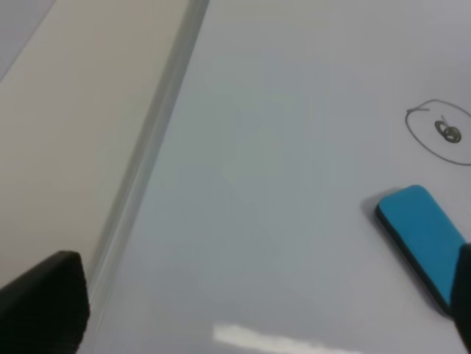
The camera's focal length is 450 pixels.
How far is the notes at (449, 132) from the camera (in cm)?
43.4
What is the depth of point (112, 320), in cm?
32.2
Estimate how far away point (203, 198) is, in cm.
38.1
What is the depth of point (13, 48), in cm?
45.0
